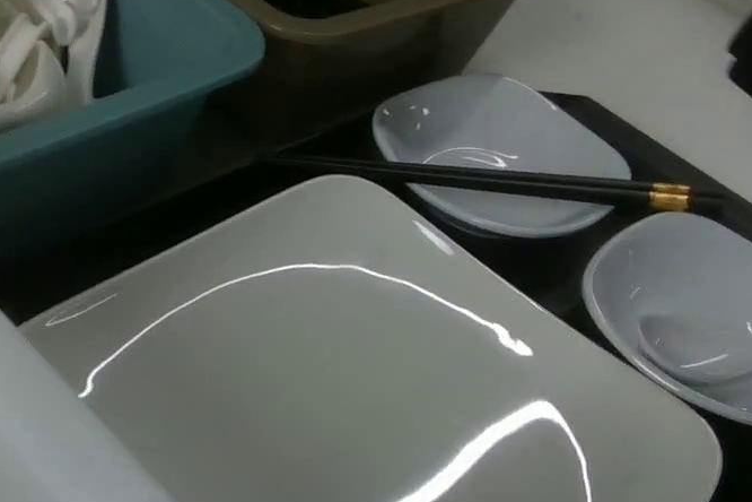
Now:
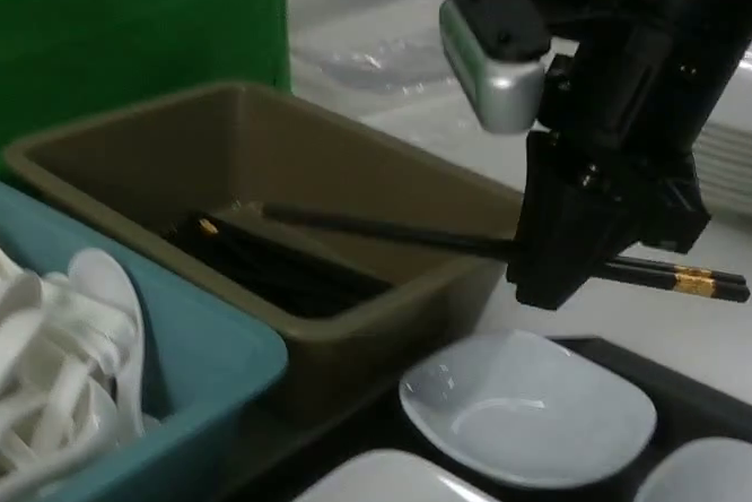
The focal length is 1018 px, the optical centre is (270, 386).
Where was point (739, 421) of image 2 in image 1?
[710, 200]
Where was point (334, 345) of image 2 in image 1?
[315, 53]
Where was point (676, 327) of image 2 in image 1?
[665, 104]
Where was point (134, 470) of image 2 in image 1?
[79, 137]
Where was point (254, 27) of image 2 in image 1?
out of view
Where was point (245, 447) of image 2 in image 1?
[200, 152]
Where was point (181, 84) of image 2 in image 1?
out of view
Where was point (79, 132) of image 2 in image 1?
out of view
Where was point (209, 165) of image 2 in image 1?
out of view
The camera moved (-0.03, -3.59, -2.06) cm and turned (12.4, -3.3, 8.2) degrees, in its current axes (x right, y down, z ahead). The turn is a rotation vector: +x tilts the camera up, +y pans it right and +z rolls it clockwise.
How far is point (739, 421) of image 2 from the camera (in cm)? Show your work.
In image 1: (710, 200)
Lens distortion: small
Without the rotation = (710, 200) rotated by (-12.4, 3.3, -8.2) degrees = (755, 355)
Disparity in y = 355 - 421 = -66 px
Pixels from centre = 355 - 386 = -31 px
Depth = (focal length * move down - pixels from centre * move ahead) / disparity = (1018 * (-3.59) - (-31) * (-2.06)) / (-66) = (-3654.62 - 63.86) / (-66) = -3718.48 / (-66) = 56.3 cm
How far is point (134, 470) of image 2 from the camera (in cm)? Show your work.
In image 1: (79, 137)
Lens distortion: small
Without the rotation = (79, 137) rotated by (-12.4, 3.3, -8.2) degrees = (126, 387)
Disparity in y = 387 - 470 = -83 px
Pixels from centre = 387 - 386 = 1 px
Depth = (focal length * move down - pixels from centre * move ahead) / disparity = (1018 * (-3.59) - 1 * (-2.06)) / (-83) = (-3654.62 - (-2.06)) / (-83) = -3652.56 / (-83) = 44.0 cm
